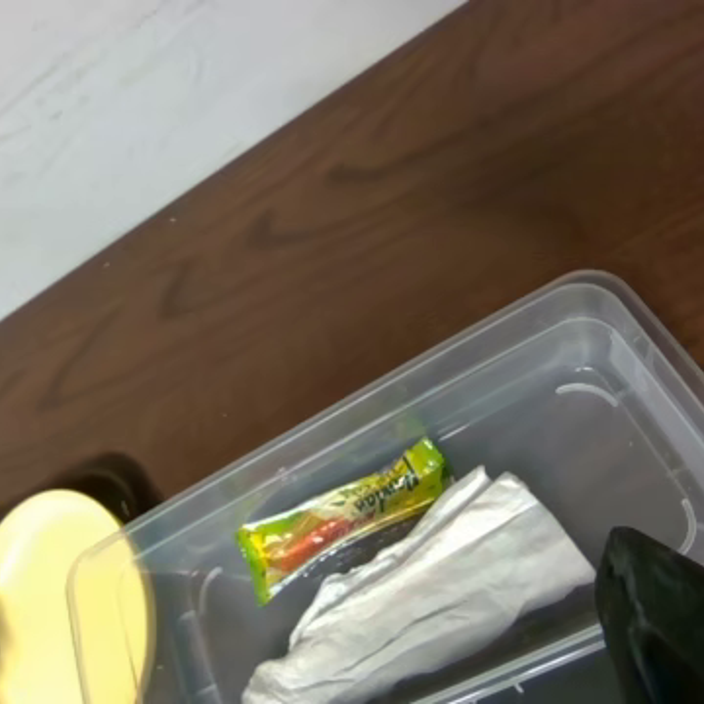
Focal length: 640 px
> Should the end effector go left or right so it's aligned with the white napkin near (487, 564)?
right
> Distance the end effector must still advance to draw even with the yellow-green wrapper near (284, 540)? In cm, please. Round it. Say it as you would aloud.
twenty-one centimetres
